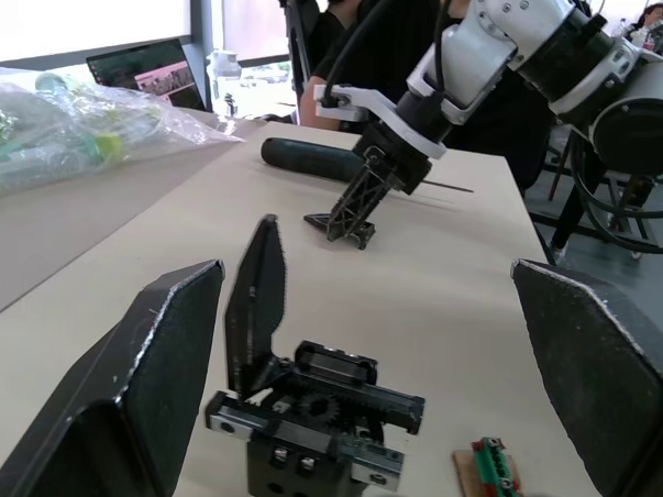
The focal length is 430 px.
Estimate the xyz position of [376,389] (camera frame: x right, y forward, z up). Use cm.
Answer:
(1.8, 17.4, -5.6)

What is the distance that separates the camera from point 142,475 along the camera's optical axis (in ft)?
0.212

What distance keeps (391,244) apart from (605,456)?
1.111 feet

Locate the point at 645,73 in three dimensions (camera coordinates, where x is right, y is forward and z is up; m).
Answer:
(0.211, 0.287, 0.117)

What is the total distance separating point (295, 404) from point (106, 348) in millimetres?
114

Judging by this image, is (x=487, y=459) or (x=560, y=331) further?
(x=487, y=459)

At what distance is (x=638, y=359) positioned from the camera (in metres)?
0.062

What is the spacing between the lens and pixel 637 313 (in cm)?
6.8

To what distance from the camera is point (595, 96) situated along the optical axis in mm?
298

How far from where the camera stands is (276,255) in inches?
6.08

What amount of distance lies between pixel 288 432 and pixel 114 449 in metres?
0.098

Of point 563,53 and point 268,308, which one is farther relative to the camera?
point 563,53

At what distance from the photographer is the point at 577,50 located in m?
0.292

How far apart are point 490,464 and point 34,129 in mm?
541

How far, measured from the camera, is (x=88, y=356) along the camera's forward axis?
65 mm

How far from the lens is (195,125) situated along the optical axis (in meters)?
0.627

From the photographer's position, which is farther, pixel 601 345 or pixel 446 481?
pixel 446 481
